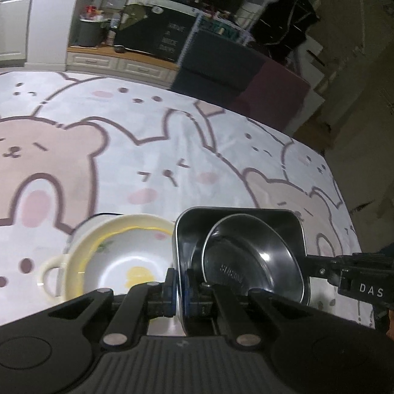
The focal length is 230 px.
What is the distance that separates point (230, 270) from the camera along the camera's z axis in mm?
182

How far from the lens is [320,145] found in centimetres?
281.1

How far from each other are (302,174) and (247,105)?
5.167 feet

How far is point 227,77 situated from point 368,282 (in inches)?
49.17

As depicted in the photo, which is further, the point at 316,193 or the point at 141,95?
the point at 316,193

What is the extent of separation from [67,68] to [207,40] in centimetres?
154.5

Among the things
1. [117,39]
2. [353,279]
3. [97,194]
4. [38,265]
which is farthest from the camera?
[117,39]

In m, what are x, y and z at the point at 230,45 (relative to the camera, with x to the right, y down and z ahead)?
(0.185, -0.785, 0.968)

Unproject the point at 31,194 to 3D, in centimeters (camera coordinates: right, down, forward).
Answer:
(-25.3, -1.0, 28.1)

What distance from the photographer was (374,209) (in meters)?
2.048

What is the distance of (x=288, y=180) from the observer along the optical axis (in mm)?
586

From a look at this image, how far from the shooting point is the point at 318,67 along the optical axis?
1811mm

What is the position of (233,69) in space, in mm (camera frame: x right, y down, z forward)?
(206, -702, 1087)

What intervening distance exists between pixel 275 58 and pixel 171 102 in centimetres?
181.7

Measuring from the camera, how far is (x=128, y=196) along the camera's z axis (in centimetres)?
35.5

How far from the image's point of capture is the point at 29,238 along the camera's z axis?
0.249 m

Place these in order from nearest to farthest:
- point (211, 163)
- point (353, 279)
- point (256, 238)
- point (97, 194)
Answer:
point (353, 279) < point (256, 238) < point (97, 194) < point (211, 163)

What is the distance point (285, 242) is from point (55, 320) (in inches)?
8.13

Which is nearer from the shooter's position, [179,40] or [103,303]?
[103,303]

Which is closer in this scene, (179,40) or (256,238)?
(256,238)

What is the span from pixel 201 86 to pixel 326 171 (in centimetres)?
82.5

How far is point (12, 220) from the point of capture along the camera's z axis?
0.247m

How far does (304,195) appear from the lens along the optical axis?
1.929ft
